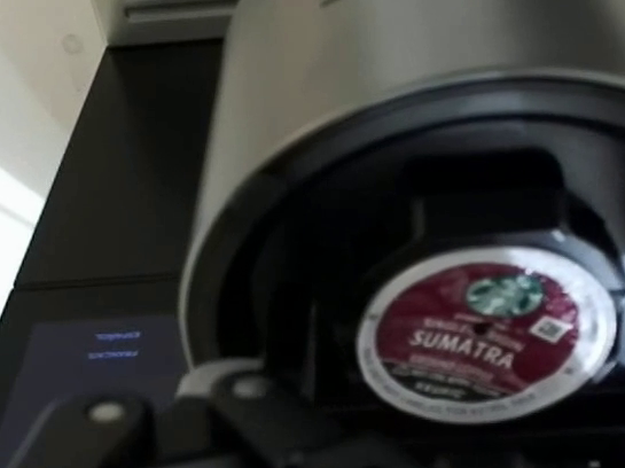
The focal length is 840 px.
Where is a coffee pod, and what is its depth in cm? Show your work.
Location: (485, 333)
Opposite edges: (357, 344), (615, 324)
Apparent size = √((615 - 357)² + (344 - 324)²) = 259 px
True size ≈ 5.0 cm
Depth = focal length · true size / apparent size = 840 · 5.0 / 259 = 16.2 cm
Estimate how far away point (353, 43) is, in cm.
14.7
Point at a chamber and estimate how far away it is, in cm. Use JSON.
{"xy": [487, 213], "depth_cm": 14.8}
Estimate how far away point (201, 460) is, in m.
0.112
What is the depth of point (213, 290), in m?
0.158
